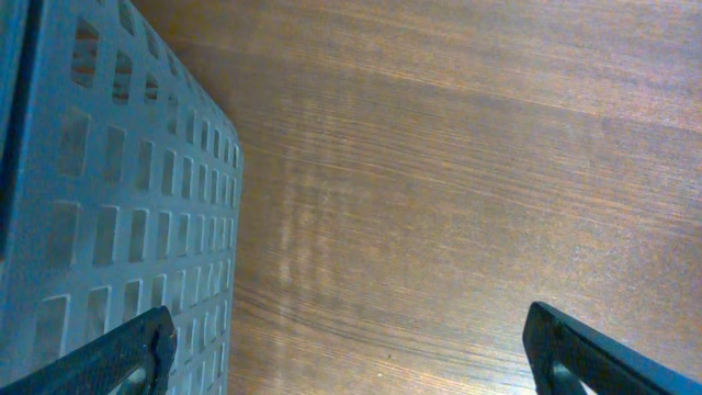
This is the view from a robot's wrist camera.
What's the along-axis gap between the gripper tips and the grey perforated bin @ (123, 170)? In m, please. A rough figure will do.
0.08

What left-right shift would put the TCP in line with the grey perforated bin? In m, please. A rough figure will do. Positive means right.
-0.11

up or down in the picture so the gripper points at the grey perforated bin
up

